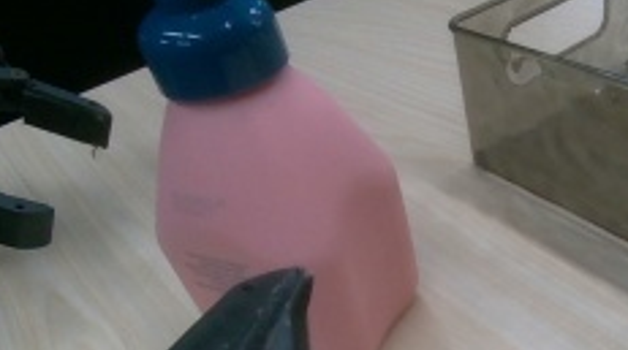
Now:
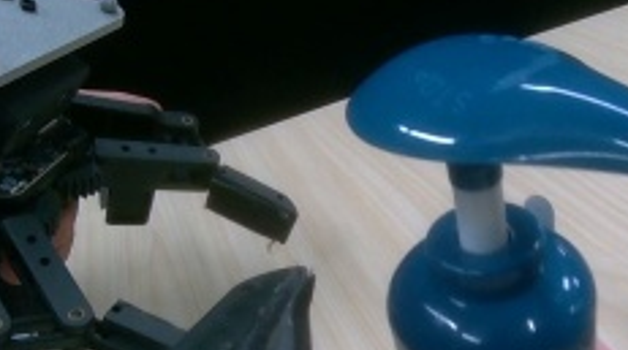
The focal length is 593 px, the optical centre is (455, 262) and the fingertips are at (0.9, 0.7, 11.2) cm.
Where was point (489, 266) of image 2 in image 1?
out of view
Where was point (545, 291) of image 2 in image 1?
[234, 8]
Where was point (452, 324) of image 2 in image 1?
[180, 33]
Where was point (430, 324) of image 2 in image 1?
[168, 41]
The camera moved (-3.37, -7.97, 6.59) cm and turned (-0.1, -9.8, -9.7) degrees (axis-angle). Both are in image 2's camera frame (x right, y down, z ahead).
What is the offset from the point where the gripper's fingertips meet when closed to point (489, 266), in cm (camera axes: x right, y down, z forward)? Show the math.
Match in image 1: out of view, so can't triangulate
Estimated depth ≈ 9.3 cm
Right of the camera = (x − centre x) × depth ÷ focal length = (489 − 455) × 9.3 ÷ 593 = 0.5 cm
Down from the camera = (y − centre y) × depth ÷ focal length = (266 − 262) × 9.3 ÷ 593 = 0.1 cm
Offset = (right, down, depth) − fingertips = (0.5, 0.1, 9.3) − (0.9, 0.7, 11.2) = (-0.4, -0.6, -1.9) cm
Between the fingers? maybe
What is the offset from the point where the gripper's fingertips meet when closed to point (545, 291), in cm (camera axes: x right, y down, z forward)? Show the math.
Match in image 1: (234, 8)
Lens distortion: small
Corrected for the turn = (234, 8) rotated by (0.1, 9.8, 9.7) degrees = (386, -7)
Shift in y = -7 − 291 = -298 px
Pixels from centre = -7 − 262 = -269 px
Depth = (focal length × move down − pixels from centre × move ahead) ÷ shift = (593 × (-7.97) − (-269) × 6.59) ÷ (-298) = (-4726.21 − (-1772.71)) ÷ (-298) = -2953.5 ÷ (-298) = 9.9 cm
Right of the camera = (x − centre x) × depth ÷ focal length = (545 − 455) × 9.9 ÷ 593 = 1.5 cm
Down from the camera = (y − centre y) × depth ÷ focal length = (291 − 262) × 9.9 ÷ 593 = 0.5 cm
Offset = (right, down, depth) − fingertips = (1.5, 0.5, 9.9) − (0.9, 0.7, 11.2) = (0.6, -0.2, -1.3) cm
Between the fingers? yes
